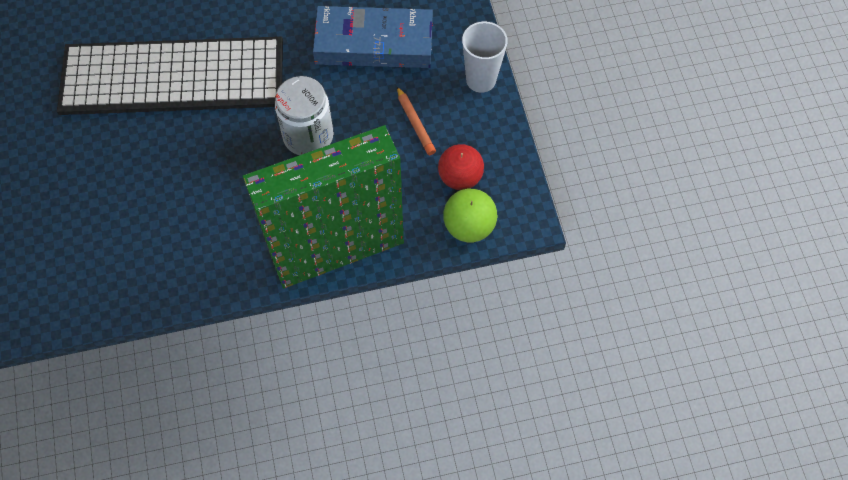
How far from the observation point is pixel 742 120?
2293 millimetres

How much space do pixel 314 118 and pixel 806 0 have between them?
1.52 metres

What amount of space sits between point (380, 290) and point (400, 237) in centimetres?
65.2

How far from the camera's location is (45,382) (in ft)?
6.67

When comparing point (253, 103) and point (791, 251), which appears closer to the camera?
point (253, 103)

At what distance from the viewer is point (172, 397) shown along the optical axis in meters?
2.02

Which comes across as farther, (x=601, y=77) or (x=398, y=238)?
(x=601, y=77)

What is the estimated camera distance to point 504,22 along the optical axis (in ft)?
7.89

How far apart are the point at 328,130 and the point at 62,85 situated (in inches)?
17.68

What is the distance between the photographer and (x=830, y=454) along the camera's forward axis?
6.484ft

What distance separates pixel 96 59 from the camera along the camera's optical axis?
161.9cm

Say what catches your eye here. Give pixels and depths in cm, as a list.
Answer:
- box (373, 37): 161.3 cm
- jar (303, 115): 146.1 cm

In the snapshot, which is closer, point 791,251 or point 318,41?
point 318,41

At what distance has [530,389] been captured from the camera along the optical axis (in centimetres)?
203.0

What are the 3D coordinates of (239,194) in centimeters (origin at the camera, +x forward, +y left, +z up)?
(153.7, 28.6, 7.1)

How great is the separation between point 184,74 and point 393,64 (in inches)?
13.36

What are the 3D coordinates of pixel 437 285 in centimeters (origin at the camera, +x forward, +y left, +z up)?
(212.4, -2.9, -9.7)

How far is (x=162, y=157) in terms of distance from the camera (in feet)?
5.13
